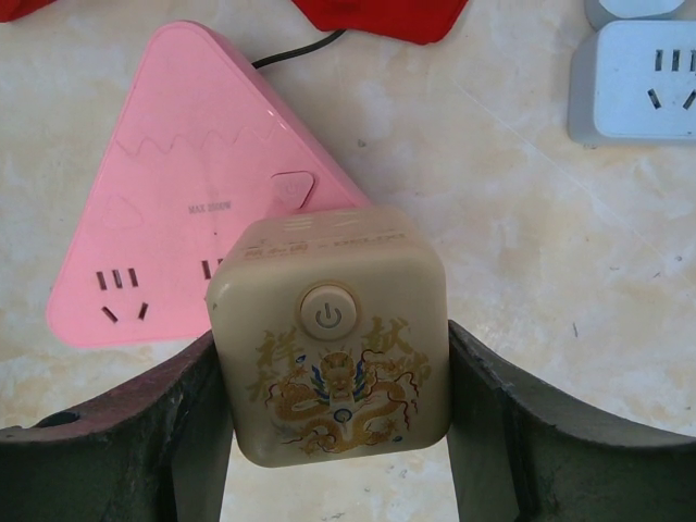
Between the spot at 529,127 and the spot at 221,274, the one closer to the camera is the spot at 221,274.
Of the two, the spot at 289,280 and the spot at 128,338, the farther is the spot at 128,338.
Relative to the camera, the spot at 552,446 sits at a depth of 7 centimeters.
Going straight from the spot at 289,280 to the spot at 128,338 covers 12 centimeters.
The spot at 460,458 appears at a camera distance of 12 centimeters.
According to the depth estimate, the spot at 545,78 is 20 centimeters from the camera.
